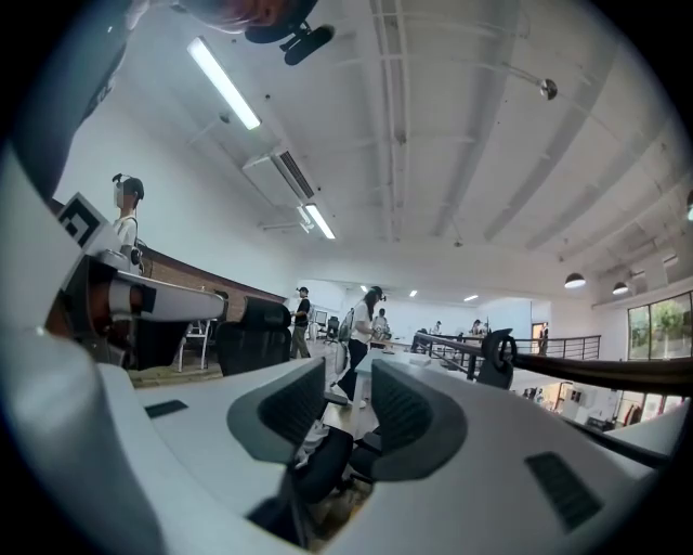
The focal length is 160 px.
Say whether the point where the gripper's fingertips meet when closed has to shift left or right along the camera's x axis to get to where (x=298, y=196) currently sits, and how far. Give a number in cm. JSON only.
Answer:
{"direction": "left", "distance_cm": 80.1}

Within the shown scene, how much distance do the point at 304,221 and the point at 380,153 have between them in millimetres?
1846

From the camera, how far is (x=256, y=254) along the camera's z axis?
3521 mm

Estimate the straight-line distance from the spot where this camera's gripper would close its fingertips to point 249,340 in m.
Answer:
0.826

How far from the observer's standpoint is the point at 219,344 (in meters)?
0.571

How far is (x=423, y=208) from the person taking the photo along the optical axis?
3203 millimetres

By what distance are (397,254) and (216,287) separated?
4.388 m

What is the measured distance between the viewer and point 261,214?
11.437 ft

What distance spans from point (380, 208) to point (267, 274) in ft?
10.393

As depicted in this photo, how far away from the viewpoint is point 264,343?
80.4 centimetres

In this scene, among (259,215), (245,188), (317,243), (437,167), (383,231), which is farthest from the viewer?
(317,243)

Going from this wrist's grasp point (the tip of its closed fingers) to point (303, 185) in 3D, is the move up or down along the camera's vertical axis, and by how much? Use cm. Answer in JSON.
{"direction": "up", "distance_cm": 140.4}

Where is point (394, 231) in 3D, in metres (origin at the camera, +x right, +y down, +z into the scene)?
(1.122, -1.198, 3.896)

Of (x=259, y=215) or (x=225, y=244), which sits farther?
(x=259, y=215)

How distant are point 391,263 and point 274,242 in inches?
126.50

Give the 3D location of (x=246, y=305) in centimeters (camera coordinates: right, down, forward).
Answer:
(-51.3, 12.7, 72.9)

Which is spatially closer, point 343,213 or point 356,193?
point 356,193

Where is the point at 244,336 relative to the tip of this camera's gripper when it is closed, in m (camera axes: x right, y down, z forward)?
(-0.508, 0.225, 0.588)

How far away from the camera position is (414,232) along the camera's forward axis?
411.0 centimetres

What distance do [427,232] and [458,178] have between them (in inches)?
70.63

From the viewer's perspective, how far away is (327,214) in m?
3.471

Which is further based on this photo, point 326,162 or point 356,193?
point 356,193

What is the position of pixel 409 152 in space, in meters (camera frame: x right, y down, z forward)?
(0.919, -1.943, 2.042)

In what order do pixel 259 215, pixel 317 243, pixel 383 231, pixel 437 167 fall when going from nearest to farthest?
pixel 437 167
pixel 259 215
pixel 383 231
pixel 317 243

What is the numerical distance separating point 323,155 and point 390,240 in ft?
8.905

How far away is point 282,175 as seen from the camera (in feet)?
6.317

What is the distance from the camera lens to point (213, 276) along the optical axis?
2587 millimetres
